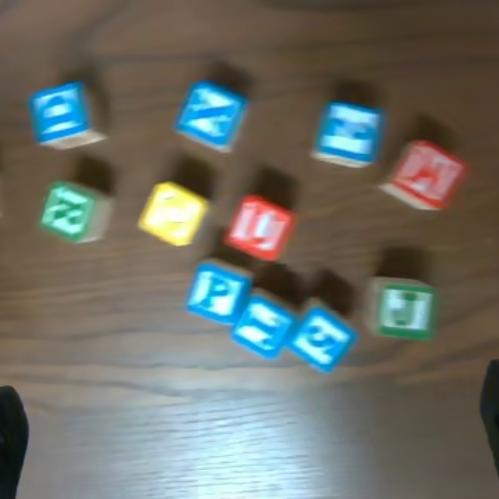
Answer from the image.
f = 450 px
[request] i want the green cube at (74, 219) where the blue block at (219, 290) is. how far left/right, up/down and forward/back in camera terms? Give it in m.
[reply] 0.09 right, 0.04 down, 0.01 back
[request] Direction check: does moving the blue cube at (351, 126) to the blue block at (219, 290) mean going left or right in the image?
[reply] left
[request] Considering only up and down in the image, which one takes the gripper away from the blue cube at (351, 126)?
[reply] down
